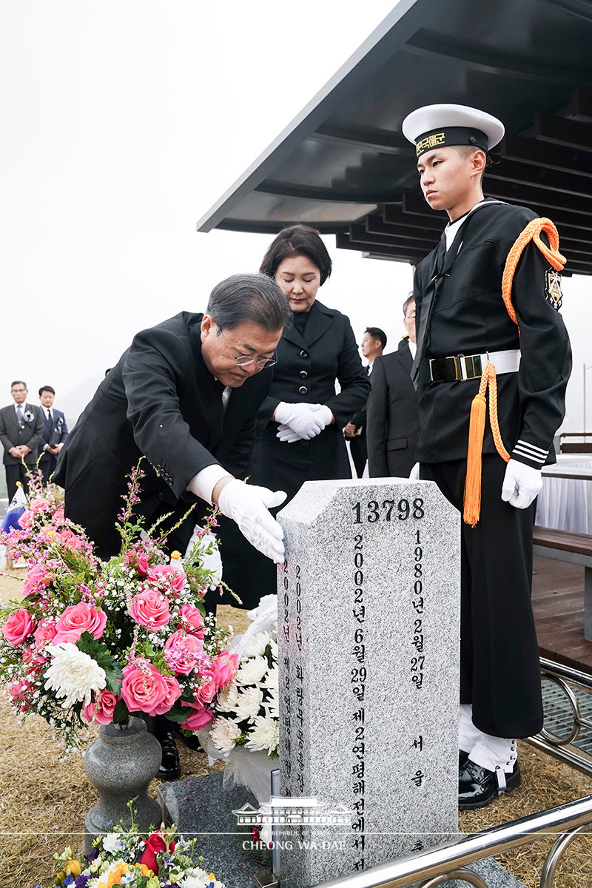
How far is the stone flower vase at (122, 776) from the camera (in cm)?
161.4
